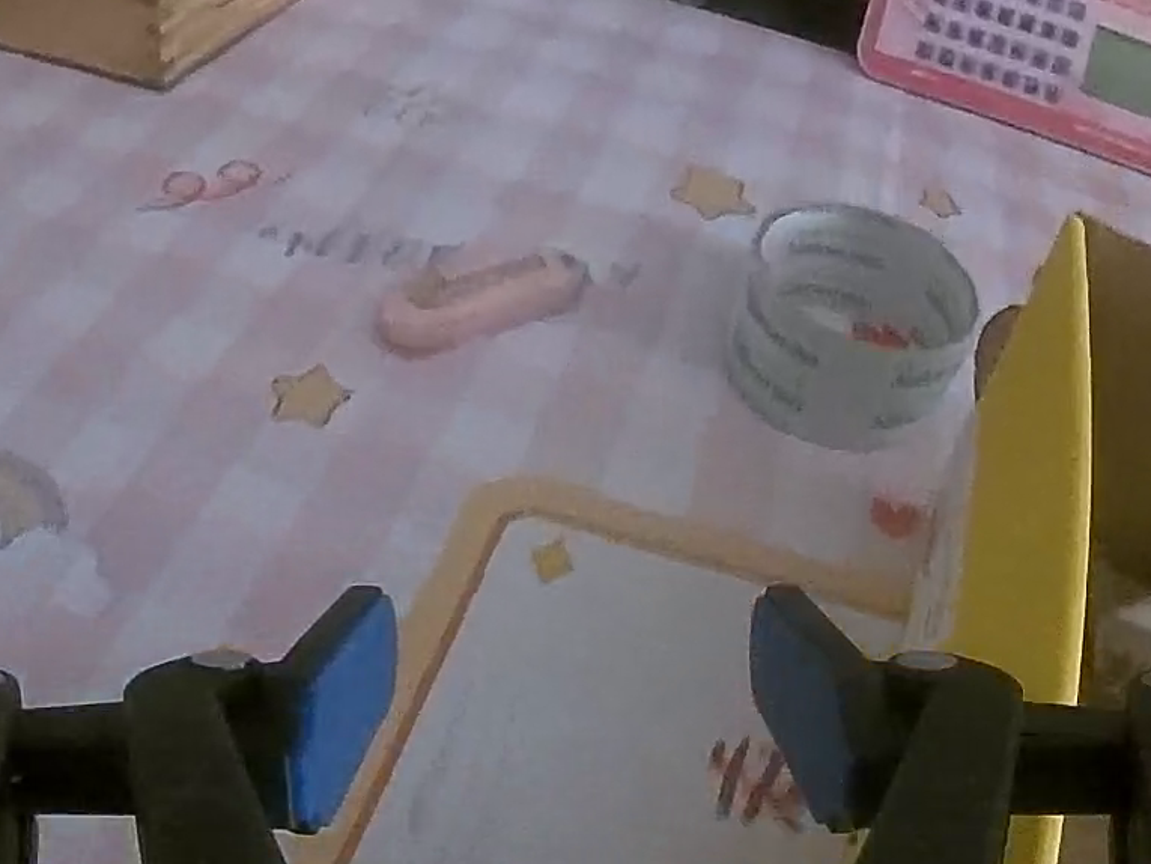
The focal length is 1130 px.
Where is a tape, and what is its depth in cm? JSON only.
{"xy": [847, 343], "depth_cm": 33.9}
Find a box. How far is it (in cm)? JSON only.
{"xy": [1035, 532], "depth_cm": 20.6}
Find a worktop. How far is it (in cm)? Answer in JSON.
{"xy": [80, 276], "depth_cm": 37.9}
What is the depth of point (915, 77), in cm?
56.4
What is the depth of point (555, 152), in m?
0.48
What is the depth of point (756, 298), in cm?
35.9
